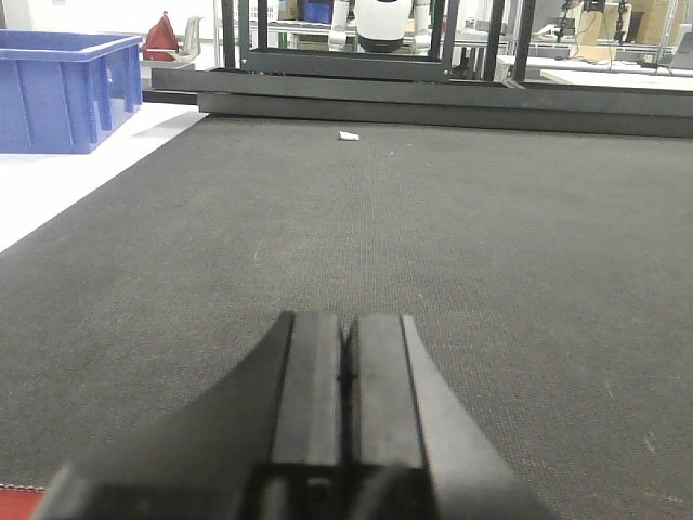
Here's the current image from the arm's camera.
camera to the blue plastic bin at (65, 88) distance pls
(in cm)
In this image, the depth of the blue plastic bin at (65, 88) is roughly 83.6 cm.
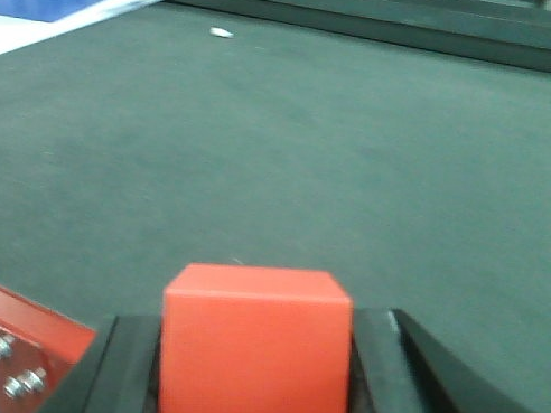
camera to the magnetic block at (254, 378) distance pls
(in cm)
In this image, the depth of the magnetic block at (254, 378) is roughly 10.2 cm.
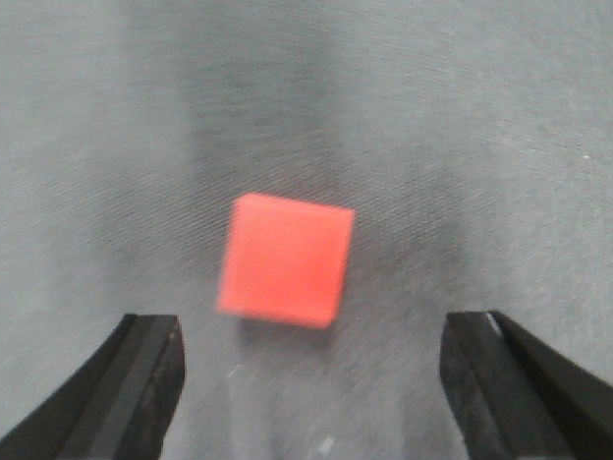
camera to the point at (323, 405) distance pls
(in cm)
In this image, the depth of the point at (323, 405) is roughly 17.8 cm.
